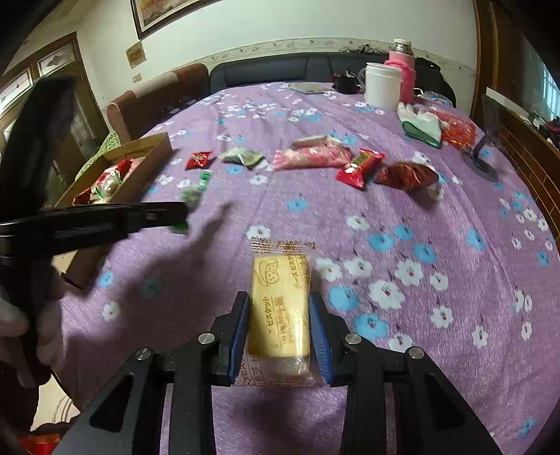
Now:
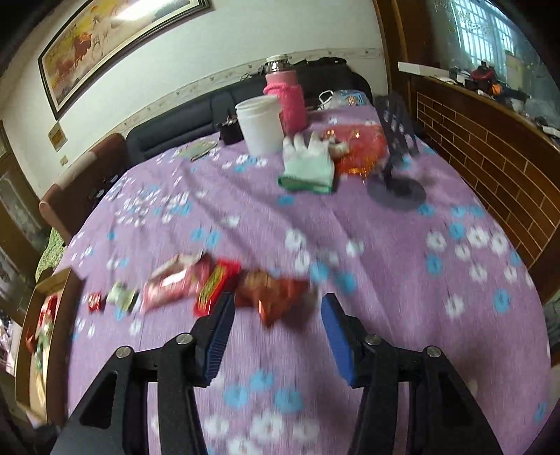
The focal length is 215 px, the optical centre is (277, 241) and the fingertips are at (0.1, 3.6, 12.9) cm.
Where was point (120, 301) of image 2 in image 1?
[242, 158]
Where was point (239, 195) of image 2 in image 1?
[367, 123]
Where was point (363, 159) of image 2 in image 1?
[459, 138]
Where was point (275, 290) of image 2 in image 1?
[421, 173]
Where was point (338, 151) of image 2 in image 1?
[443, 125]
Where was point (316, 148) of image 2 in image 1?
[427, 117]
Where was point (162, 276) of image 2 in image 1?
[305, 145]
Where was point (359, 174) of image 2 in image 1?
[456, 145]
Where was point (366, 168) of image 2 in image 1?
[461, 144]
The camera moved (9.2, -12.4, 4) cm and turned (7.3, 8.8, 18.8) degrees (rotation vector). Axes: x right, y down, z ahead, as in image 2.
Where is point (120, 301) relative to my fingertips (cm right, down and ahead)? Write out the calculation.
Match in image 1: (242, 158)
Lens distortion: too large to triangulate
Depth by eye: about 21.0 cm
Right of the camera: about -19.8 cm
Down from the camera: about 7.6 cm
Offset = (right, down, depth) - fingertips = (-19.8, 7.6, 21.0) - (0.1, 3.6, 12.9) = (-19.9, 4.0, 8.1) cm
Is that point where the fingertips would close? no
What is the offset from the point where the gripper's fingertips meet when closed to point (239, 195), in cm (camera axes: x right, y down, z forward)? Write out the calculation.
Match in image 1: (367, 123)
Lens distortion: too large to triangulate
Depth by eye: about 29.6 cm
Right of the camera: about -5.4 cm
Down from the camera: about -6.4 cm
Offset = (right, down, depth) - fingertips = (-5.4, -6.4, 29.6) - (0.1, 3.6, 12.9) = (-5.5, -10.0, 16.7) cm
Is that point where the fingertips would close? no
